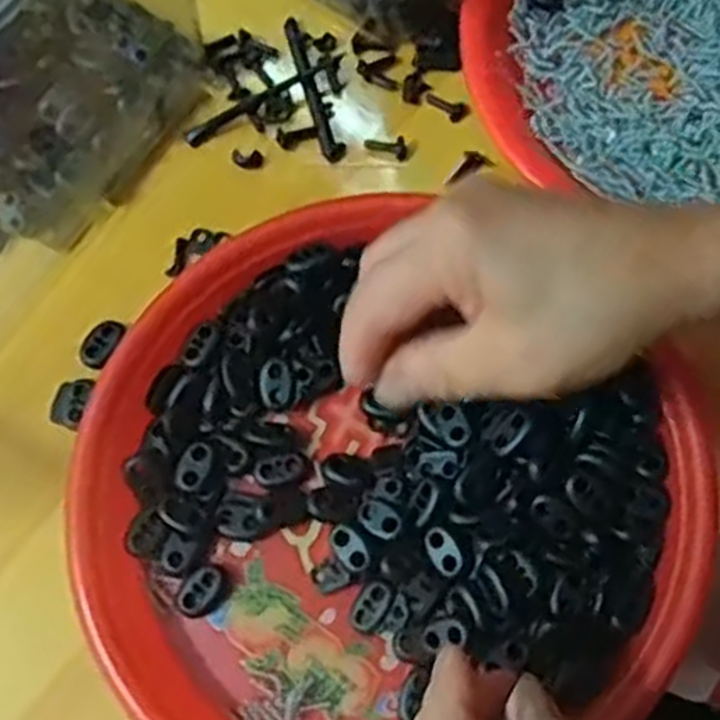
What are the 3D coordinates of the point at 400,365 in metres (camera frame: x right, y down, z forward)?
(0.014, 0.002, 0.318)

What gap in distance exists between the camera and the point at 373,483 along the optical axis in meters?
0.38

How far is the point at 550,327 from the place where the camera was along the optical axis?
0.28 metres

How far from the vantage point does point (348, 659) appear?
1.230ft

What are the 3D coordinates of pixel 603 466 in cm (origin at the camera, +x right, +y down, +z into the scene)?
(9.4, 4.1, 36.8)

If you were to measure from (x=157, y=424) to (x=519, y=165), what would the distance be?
0.18 m

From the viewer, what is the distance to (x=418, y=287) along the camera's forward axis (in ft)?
0.97

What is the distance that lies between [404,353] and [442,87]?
0.19m

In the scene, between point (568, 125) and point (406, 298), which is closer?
point (406, 298)

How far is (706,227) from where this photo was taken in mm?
284

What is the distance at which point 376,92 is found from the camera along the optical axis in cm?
45.5

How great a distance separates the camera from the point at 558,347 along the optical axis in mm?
280

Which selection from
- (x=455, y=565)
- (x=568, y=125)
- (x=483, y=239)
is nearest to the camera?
(x=483, y=239)

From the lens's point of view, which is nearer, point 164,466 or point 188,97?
point 164,466

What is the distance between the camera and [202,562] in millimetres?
389

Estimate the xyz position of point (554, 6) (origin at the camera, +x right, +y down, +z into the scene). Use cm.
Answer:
(9.2, -16.8, 45.2)

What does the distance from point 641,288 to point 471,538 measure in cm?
13.0

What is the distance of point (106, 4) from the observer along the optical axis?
1.490 feet

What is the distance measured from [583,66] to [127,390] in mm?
250

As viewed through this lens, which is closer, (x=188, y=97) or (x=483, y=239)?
(x=483, y=239)

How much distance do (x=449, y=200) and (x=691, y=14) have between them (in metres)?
0.23

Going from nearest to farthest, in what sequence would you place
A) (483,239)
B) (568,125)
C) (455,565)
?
(483,239)
(455,565)
(568,125)

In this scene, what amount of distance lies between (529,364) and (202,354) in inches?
6.51
